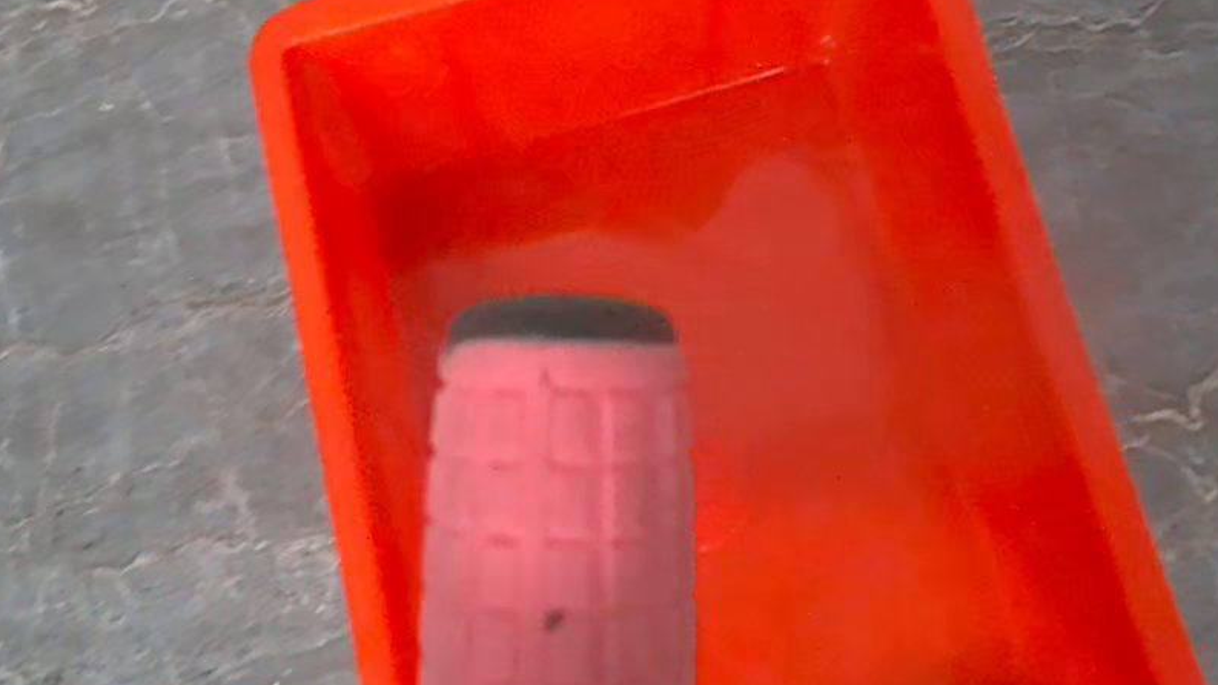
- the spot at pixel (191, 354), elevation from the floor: 0 centimetres
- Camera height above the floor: 24 centimetres
